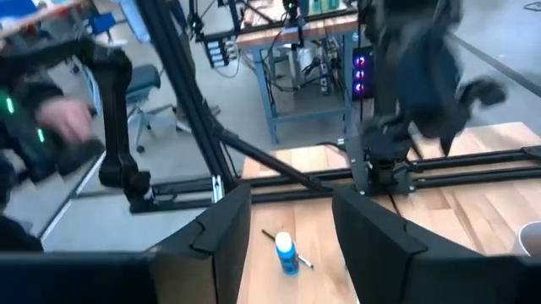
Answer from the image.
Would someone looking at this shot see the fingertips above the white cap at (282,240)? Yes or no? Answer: yes
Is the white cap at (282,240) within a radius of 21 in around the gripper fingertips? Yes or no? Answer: yes
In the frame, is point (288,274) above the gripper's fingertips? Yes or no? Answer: no
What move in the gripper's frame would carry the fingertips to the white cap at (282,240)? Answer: right by 0.5 in, then down by 10.3 in, then forward by 11.8 in
